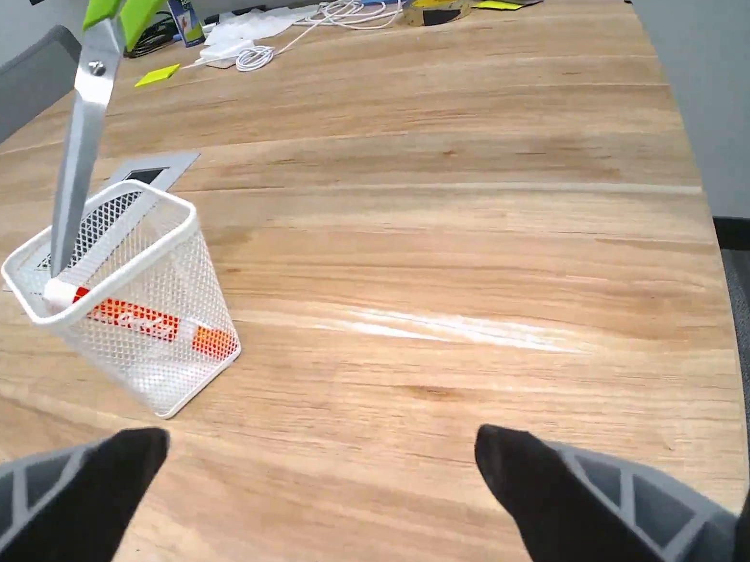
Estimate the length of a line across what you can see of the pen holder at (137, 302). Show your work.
True size ~ 8.3 cm
Edges: (72, 347), (208, 253)
Size in pixels = sqrt((208 - 72)**2 + (347 - 253)**2) = 165 px
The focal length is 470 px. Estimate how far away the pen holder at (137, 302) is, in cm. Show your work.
Depth = focal length * true size / size in pixels = 470 * 8.3 / 165 = 23.6 cm
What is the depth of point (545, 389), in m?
0.243
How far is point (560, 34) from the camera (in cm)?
57.8
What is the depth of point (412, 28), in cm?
71.5
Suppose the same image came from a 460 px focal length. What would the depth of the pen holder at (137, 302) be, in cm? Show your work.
Depth = focal length * true size / size in pixels = 460 * 8.3 / 165 = 23.1 cm
